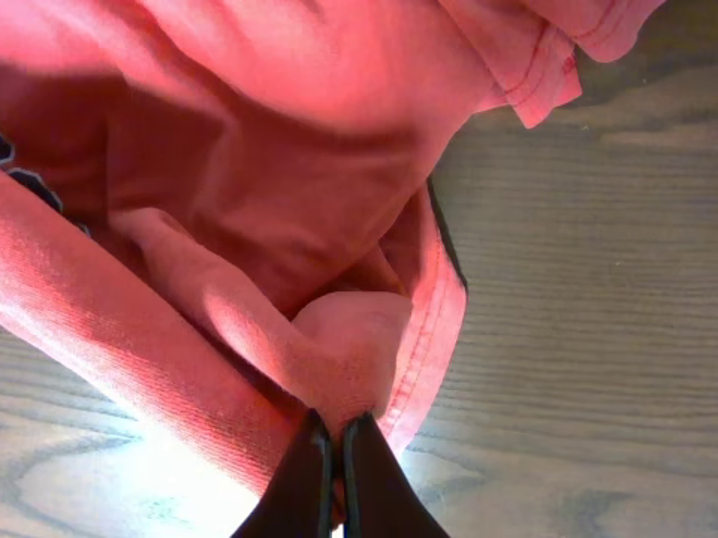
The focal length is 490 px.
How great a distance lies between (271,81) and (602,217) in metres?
0.162

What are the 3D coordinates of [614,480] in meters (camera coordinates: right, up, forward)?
(0.135, -0.113, 0.264)

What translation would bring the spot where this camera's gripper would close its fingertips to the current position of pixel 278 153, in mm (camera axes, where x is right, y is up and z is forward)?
(-29, 84, 112)

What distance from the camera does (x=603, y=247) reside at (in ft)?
0.771

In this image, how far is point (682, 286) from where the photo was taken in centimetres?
23.8

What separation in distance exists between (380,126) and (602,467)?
21.2 centimetres

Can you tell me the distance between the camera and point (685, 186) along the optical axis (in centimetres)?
22.7

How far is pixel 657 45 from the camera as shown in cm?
21.4

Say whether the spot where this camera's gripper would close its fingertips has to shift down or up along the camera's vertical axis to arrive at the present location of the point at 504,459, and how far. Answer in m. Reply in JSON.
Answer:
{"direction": "down", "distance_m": 0.067}

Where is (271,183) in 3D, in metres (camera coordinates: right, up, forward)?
(-0.038, 0.037, 0.209)

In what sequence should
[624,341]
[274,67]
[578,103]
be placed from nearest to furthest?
1. [274,67]
2. [578,103]
3. [624,341]

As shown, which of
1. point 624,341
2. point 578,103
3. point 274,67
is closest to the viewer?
point 274,67

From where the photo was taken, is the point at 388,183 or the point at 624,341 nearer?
the point at 388,183

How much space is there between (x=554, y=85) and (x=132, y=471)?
294 mm

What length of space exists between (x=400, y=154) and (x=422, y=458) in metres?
0.162

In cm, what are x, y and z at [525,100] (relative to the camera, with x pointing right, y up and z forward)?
(6.9, 7.0, 20.4)

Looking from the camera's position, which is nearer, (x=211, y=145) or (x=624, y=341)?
(x=211, y=145)

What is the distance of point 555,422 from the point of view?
0.843 ft

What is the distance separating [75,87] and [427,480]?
26.1 cm

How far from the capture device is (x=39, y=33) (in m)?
0.195

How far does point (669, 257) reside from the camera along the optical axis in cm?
23.5

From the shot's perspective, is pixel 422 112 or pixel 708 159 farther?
pixel 708 159

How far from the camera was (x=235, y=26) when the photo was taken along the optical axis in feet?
0.615

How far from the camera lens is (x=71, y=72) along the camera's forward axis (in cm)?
20.0

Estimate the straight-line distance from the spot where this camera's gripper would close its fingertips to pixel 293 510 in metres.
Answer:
0.037

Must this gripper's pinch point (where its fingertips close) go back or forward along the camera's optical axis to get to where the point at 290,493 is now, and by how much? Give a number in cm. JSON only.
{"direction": "back", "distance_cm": 3.3}

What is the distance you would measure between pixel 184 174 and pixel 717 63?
23.5cm
